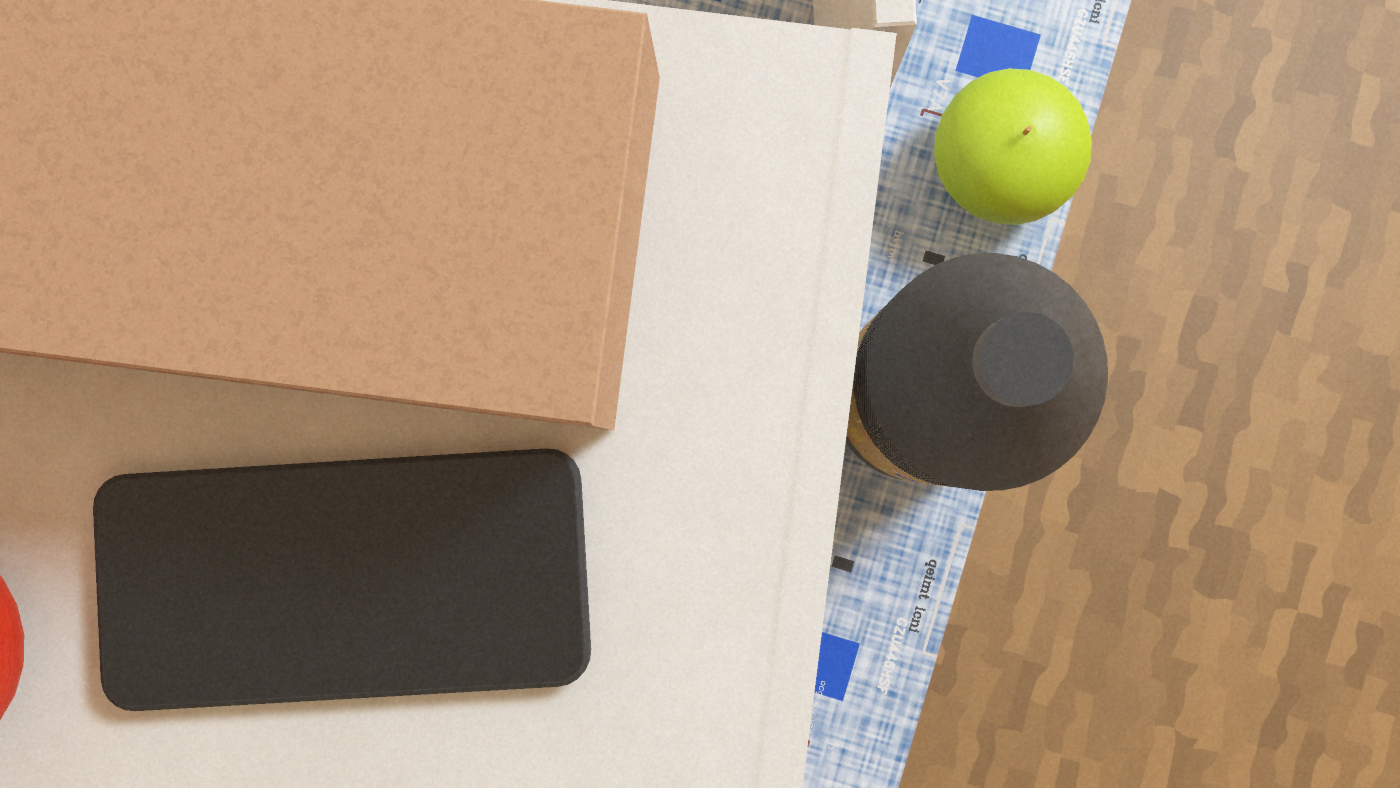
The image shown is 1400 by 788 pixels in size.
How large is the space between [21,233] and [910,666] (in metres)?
0.510

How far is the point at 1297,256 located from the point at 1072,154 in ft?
2.994

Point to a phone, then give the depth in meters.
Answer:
(341, 580), 0.514 meters

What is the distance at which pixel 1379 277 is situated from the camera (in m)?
1.580

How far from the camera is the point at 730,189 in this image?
0.524 metres

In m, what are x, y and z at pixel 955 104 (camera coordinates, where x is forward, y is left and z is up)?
(0.782, -0.124, 0.140)

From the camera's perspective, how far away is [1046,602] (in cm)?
157.5

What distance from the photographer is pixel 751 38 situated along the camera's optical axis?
0.526m

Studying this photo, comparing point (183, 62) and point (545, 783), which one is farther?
point (545, 783)

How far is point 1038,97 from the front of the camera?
0.765 metres

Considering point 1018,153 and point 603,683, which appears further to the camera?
point 1018,153

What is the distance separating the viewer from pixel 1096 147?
5.221 ft

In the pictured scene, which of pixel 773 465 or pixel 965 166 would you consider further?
pixel 965 166

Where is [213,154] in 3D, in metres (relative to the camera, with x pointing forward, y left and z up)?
(0.449, 0.135, 0.067)

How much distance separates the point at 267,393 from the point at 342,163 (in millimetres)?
108

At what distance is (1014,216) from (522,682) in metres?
0.386

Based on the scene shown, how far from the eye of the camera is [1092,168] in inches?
62.62

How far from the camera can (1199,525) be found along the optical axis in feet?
5.167
